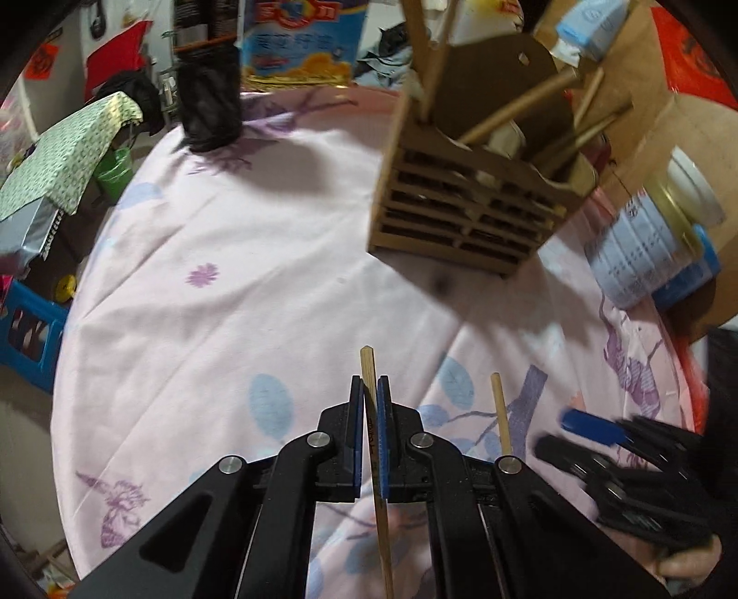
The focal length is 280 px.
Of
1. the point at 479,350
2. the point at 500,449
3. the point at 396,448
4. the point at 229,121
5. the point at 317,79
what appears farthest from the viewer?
the point at 317,79

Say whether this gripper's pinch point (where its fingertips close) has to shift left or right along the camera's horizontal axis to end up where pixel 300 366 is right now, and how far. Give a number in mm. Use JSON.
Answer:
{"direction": "left", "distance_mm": 45}

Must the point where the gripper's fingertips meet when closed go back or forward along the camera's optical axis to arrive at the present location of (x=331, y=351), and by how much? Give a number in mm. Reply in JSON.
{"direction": "forward", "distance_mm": 59}

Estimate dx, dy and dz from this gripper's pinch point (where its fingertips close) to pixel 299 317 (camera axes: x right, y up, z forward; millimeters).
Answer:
(-50, 32, 64)

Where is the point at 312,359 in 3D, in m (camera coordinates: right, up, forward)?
(-0.038, -0.030, 0.184)

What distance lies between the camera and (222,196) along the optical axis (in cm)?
22.9

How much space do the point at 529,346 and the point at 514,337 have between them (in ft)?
0.064

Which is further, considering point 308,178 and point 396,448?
point 308,178

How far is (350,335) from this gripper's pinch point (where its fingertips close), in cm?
7.1

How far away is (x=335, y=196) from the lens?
253mm

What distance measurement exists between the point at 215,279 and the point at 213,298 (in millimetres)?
16

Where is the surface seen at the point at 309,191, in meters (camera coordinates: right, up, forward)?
(-0.058, 0.116, 0.250)

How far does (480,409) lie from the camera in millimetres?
192

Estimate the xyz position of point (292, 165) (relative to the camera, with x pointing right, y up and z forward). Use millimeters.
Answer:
(-82, 156, 262)

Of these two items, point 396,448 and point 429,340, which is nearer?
point 396,448

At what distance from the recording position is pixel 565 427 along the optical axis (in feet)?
0.552

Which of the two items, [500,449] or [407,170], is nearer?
[407,170]

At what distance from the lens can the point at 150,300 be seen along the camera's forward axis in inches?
6.74

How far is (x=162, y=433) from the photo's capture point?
0.450ft

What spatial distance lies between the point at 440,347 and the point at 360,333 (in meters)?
0.061

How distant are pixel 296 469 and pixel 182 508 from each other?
31 mm

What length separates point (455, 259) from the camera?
0.233 metres

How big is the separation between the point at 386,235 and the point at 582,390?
0.242 metres

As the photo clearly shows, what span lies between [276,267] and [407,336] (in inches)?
4.40

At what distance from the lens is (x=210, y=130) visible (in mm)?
235

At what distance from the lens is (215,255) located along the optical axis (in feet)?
0.660

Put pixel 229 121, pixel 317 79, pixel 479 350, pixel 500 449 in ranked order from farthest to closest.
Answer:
pixel 317 79 > pixel 229 121 > pixel 479 350 > pixel 500 449
